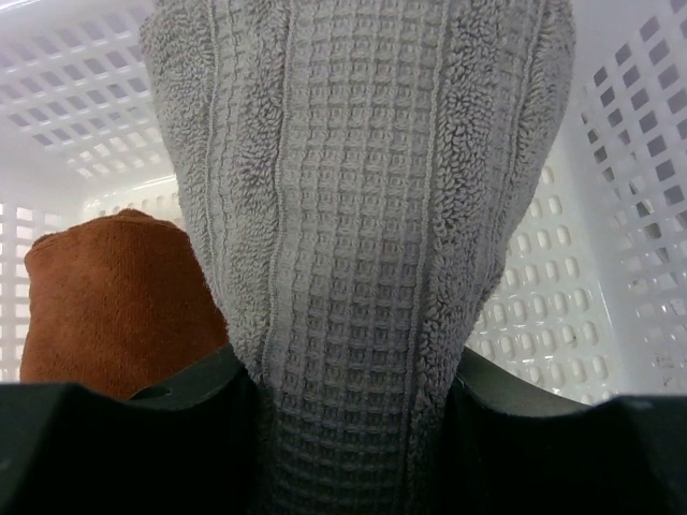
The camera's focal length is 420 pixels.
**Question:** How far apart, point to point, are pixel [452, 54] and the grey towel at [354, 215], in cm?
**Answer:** about 3.2 centimetres

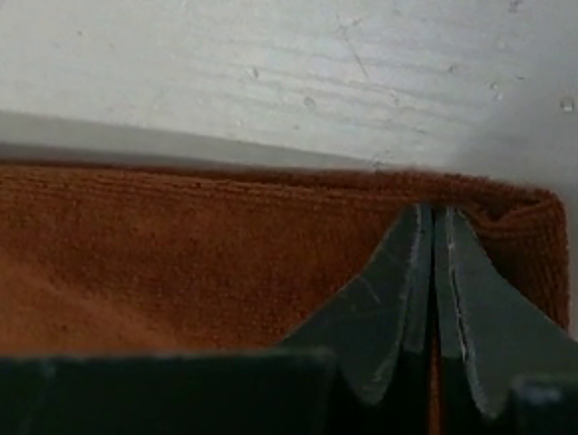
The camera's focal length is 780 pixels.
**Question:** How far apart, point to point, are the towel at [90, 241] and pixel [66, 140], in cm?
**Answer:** about 2.4 centimetres

